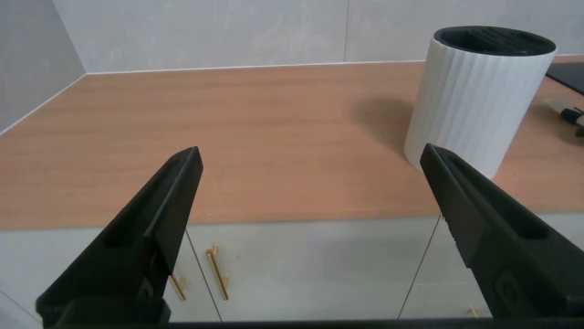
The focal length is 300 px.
Find the distance between the point at (273, 130) and the holder at (479, 91). Measure in m. Leave out the unit.
0.362
The holder at (479, 91): less than 0.5 m from camera? True or false?
True.
Looking at this photo, what's the depth of the point at (242, 240) (m)? Leave out the unit.
0.459
Which one is closer up, the point at (406, 259) or the point at (119, 94)?
point at (406, 259)
